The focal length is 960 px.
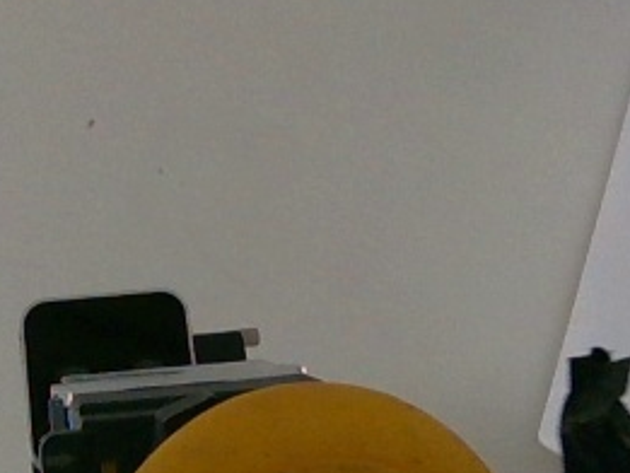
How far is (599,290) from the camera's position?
792 millimetres

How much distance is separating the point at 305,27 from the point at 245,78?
0.210 feet

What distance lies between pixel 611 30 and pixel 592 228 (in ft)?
0.534

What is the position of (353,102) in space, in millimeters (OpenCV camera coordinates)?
(29, -108, 793)

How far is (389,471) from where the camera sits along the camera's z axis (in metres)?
0.084

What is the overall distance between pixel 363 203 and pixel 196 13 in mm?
204

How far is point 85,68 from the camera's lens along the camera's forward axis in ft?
2.469

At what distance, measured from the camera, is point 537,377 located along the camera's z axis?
824 mm

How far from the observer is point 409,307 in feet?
2.637

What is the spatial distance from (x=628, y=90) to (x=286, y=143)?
28.4 cm

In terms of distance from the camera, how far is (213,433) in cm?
8.4

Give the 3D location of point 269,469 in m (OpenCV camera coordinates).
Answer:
(-0.004, 0.020, 0.082)

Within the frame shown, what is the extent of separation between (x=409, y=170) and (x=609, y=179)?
162 millimetres

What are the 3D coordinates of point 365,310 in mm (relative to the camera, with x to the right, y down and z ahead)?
(38, 59, 797)

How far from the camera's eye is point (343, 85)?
791mm

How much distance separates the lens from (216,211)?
2.540 ft

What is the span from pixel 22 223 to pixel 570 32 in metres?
0.472

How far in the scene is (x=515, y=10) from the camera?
818 mm
